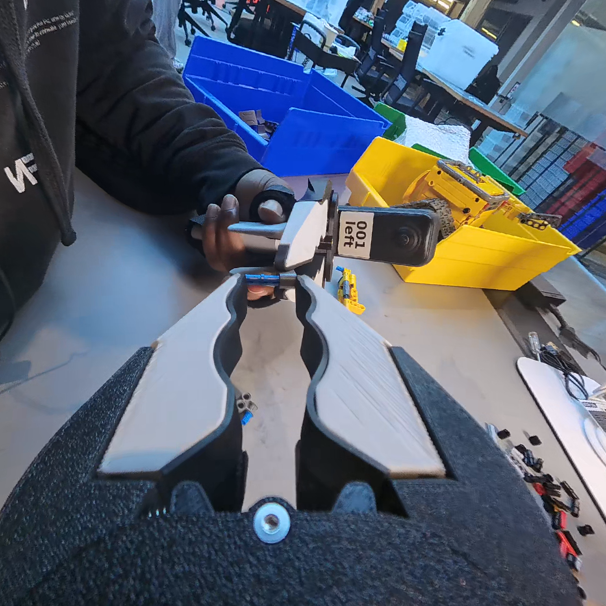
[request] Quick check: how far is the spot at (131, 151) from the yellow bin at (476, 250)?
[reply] about 41.4 cm
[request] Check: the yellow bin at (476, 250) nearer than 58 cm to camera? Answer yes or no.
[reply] yes
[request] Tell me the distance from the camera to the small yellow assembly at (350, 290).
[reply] about 35.8 cm
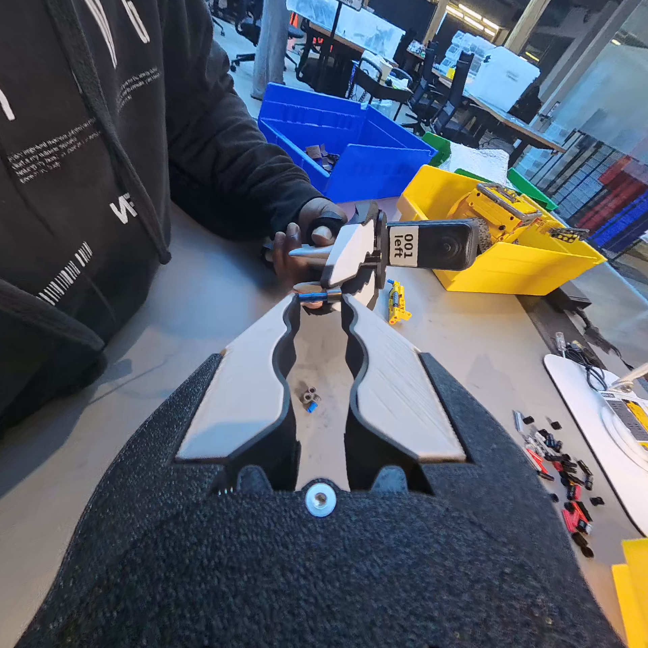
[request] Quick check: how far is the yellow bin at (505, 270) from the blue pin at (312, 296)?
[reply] about 39.2 cm
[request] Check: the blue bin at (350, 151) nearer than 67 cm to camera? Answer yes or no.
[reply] yes
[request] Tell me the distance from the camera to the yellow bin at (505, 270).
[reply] about 41.2 cm
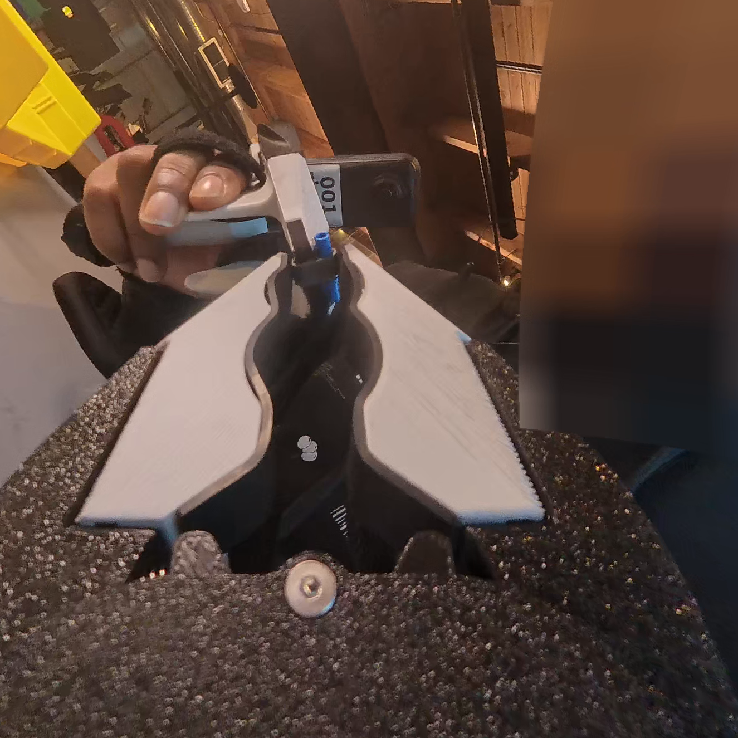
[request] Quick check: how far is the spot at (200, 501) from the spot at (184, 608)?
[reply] about 1.6 cm
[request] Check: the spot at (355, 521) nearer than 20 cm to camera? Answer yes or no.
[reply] no
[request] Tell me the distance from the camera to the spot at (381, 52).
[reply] about 369.6 cm
